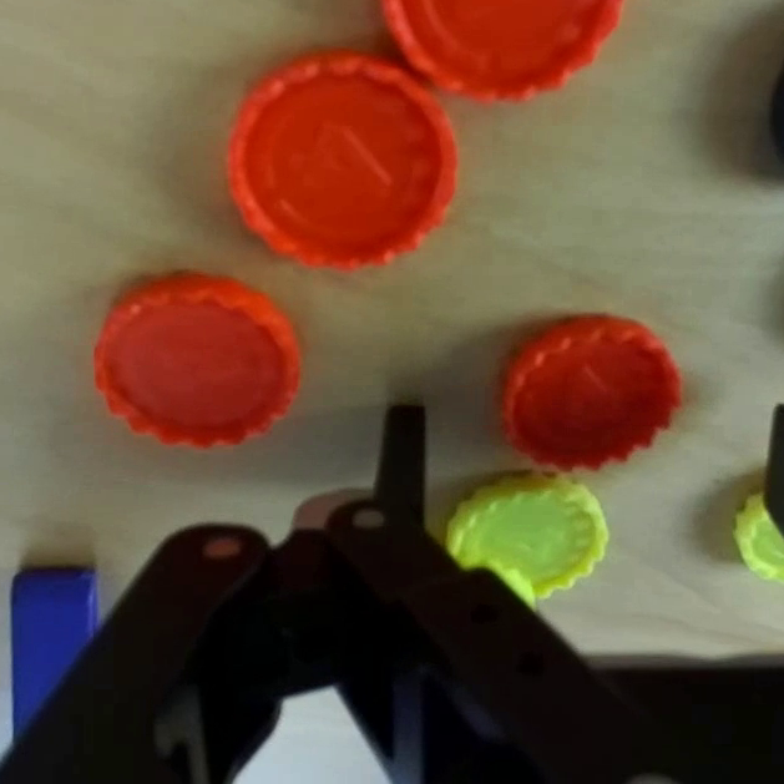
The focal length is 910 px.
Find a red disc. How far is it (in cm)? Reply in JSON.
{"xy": [596, 377], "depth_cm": 15.9}
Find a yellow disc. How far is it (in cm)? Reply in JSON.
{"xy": [529, 530], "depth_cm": 17.9}
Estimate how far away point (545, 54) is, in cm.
12.2
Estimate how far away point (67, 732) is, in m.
0.09
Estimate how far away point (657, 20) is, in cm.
12.7
